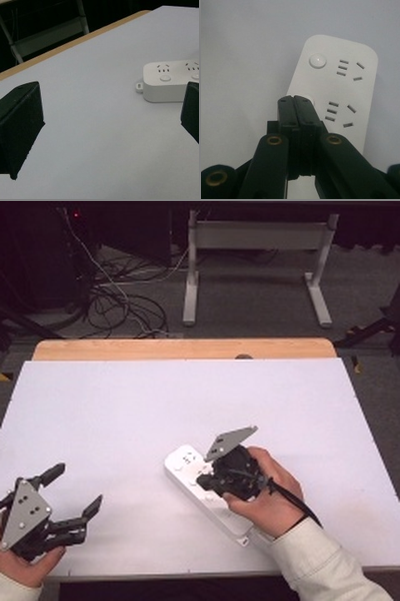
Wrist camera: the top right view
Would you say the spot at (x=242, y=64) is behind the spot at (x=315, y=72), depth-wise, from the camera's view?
Yes.

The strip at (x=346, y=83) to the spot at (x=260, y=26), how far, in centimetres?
Best guess: 13 centimetres.

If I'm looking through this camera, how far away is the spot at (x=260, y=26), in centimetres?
About 22 centimetres from the camera.

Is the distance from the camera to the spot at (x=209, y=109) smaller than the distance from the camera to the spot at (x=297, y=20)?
Yes.

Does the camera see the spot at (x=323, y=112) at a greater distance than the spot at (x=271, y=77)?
No.

